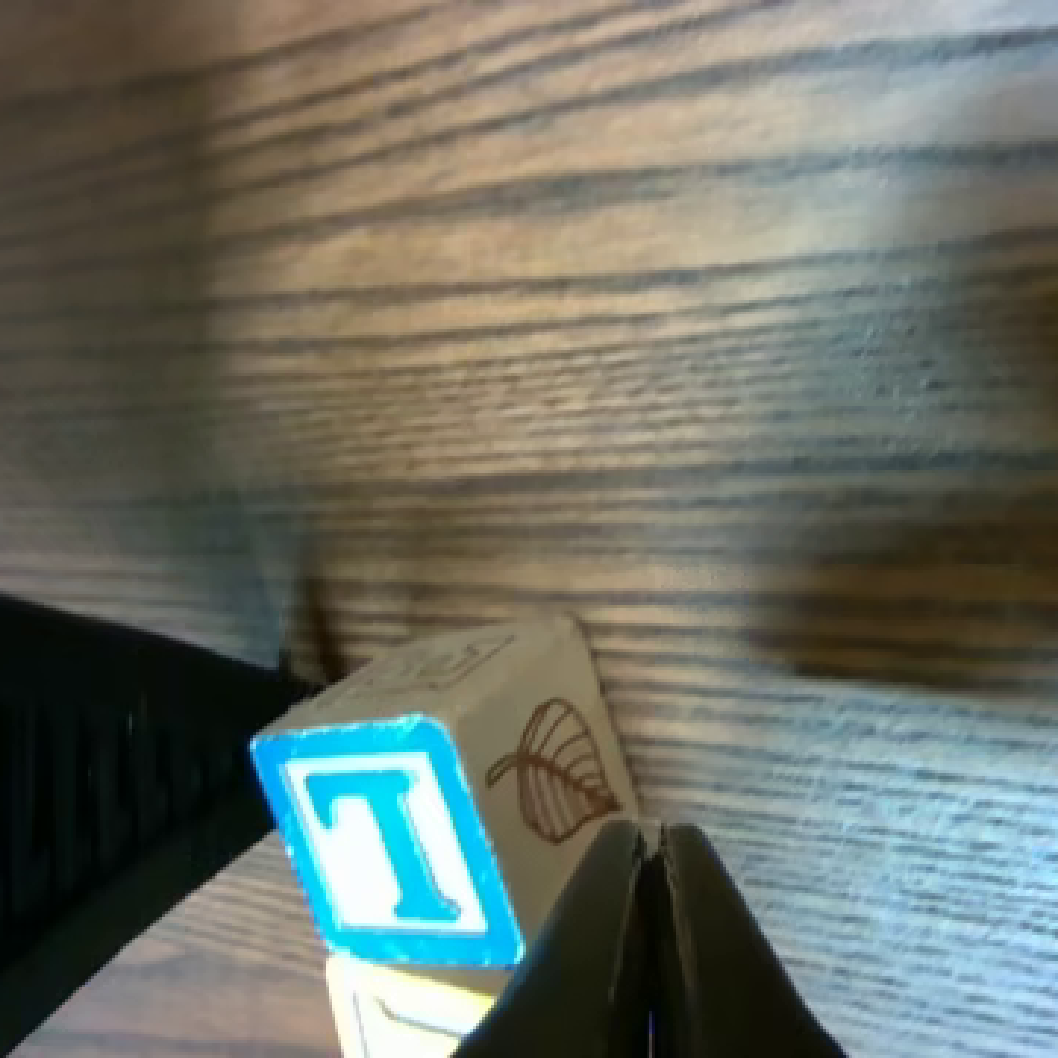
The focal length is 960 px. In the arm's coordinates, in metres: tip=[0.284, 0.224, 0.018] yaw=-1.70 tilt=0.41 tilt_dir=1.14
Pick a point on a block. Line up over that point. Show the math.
Block: pixel (442, 774)
Spot straight below the gripper: (735, 737)
Offset right in the image ≈ -0.022 m
Offset up in the image ≈ 0.007 m (as if seen from straight overhead; perspective puts the point's pixel below the landing spot)
Image right, in the arm's axes = (cos(yaw), sin(yaw)) = (cos(-1.70), sin(-1.70)) = (-0.129, -0.992)
Image up, in the arm's axes = (-sin(yaw), cos(yaw)) = (0.992, -0.129)
Move = offset right * image right + offset up * image up = -0.022 * (-0.129, -0.992) + 0.007 * (0.992, -0.129) = (0.010, 0.021) m
New position = tip + move = (0.284, 0.224) + (0.010, 0.021) = (0.294, 0.245) m
Length of the move = sqrt(0.010^2 + 0.021^2) = 0.023 m
Lined up before the move (within 0.02 m)? 0.023 >= 0.02, so no
